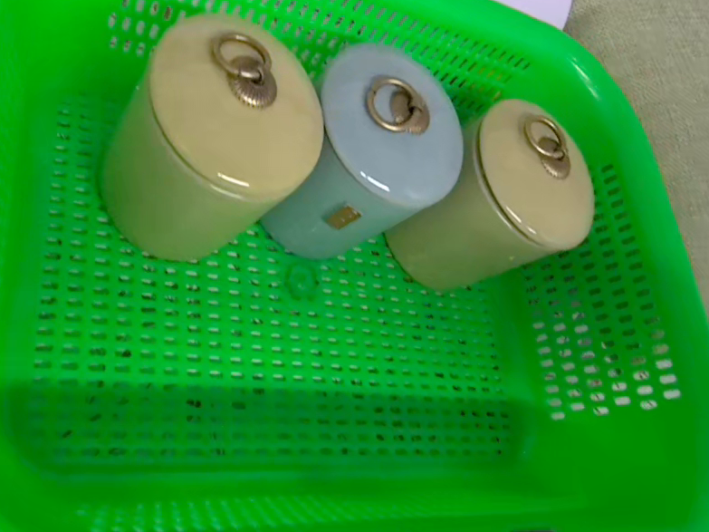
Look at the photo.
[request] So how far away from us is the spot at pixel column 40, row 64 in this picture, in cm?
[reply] Around 26.5 cm.
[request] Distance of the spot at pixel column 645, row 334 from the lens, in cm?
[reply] Depth: 36.8 cm.
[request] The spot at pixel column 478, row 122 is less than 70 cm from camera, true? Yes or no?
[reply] yes
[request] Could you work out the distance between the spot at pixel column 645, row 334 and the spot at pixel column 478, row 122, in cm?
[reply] Best guess: 14.5 cm.
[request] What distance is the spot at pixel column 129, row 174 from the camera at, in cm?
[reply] Roughly 24.5 cm from the viewpoint.
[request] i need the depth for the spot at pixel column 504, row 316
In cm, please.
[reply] Around 41.3 cm.
